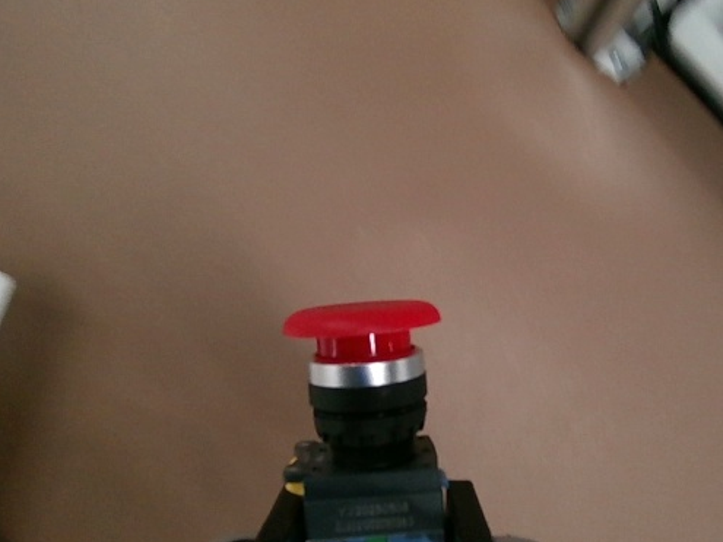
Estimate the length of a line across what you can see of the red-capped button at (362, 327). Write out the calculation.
Real span ≈ 1.4 cm
Edges: (360, 303), (365, 362)
Apparent span = sqrt((365 - 360)^2 + (362 - 303)^2) = 59 px
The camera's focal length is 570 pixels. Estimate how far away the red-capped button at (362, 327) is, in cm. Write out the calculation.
Distance = focal length * real span / apparent span = 570 * 1.4 / 59 = 13.5 cm
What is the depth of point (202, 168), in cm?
42.9
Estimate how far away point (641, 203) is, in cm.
44.9
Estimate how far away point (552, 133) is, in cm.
44.9
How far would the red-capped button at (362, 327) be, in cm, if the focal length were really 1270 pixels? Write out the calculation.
Distance = focal length * real span / apparent span = 1270 * 1.4 / 59 = 30.1 cm
